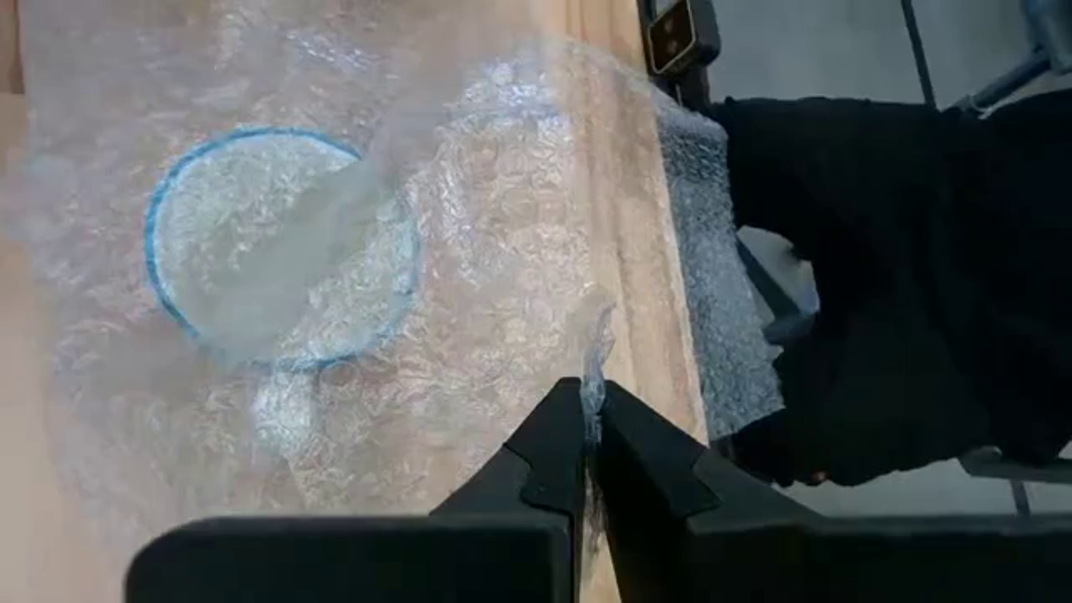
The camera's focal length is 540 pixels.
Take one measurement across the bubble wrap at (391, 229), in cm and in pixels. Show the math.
True size ≈ 41.7 cm
Edges: (48, 284), (725, 177)
Size in the image = √((725 − 48)² + (284 − 177)²) = 685 px
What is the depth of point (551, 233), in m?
0.348
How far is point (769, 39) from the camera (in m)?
1.607
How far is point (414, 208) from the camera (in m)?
0.311
